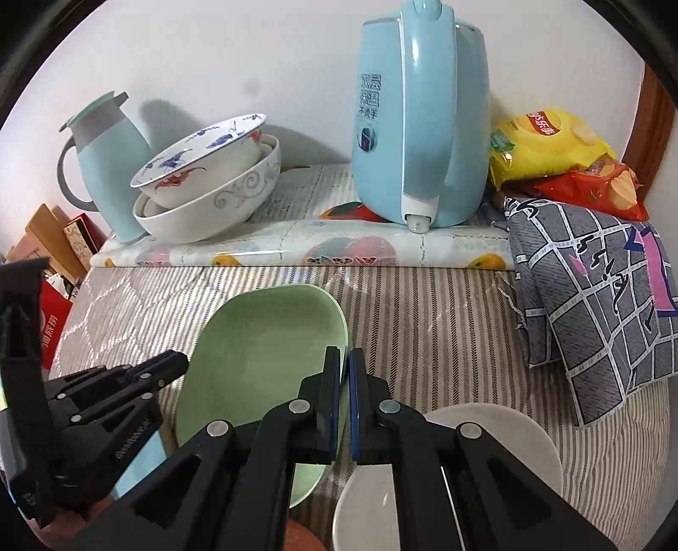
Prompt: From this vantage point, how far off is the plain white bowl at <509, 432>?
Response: 0.102 meters

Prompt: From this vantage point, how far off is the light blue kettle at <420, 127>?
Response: 0.119 meters

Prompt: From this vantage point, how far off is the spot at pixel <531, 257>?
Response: 0.157 meters

